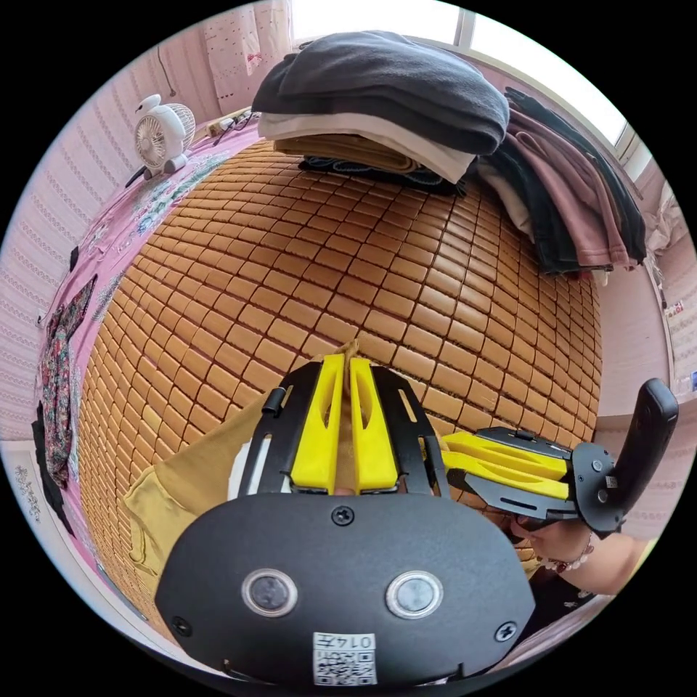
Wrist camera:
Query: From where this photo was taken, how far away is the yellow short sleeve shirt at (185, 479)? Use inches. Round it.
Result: roughly 6 in
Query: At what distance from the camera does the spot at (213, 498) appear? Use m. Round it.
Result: roughly 0.15 m
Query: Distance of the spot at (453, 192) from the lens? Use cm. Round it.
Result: roughly 24 cm
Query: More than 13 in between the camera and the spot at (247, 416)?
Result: no
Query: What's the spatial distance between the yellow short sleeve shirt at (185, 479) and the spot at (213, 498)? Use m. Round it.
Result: roughly 0.04 m
